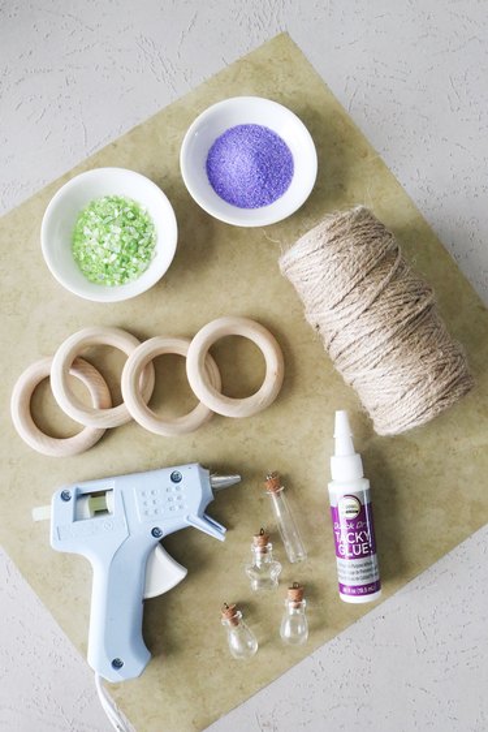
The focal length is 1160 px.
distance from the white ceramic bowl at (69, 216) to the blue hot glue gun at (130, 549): 0.18 m
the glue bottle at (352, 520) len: 0.10 m
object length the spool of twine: 0.11 m
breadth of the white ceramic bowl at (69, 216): 0.07 m
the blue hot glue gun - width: 0.11 m
